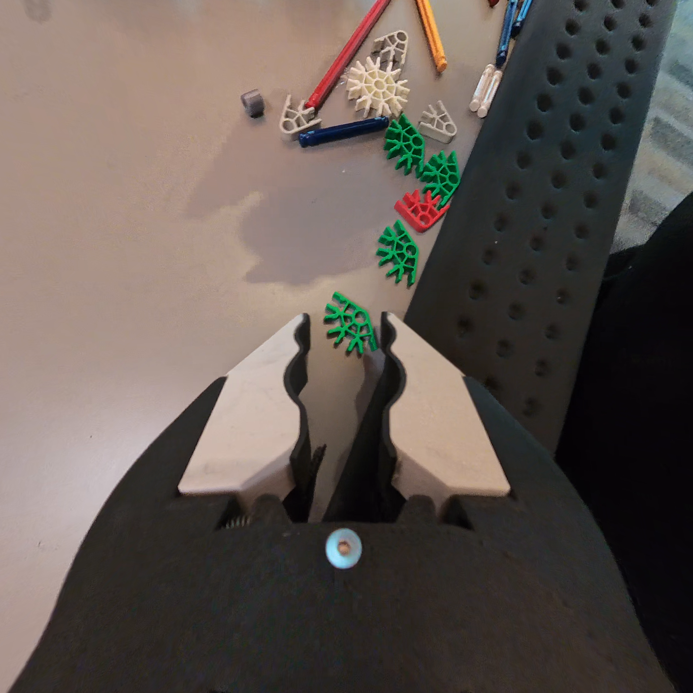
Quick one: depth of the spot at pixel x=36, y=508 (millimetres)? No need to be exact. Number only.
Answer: 124
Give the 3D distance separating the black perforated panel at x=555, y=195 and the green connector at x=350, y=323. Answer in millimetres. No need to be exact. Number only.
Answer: 141
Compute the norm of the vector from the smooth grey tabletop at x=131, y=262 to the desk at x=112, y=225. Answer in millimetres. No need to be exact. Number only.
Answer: 21
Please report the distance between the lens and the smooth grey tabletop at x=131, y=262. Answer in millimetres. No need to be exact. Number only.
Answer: 142
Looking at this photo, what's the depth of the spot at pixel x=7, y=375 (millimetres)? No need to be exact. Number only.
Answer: 127
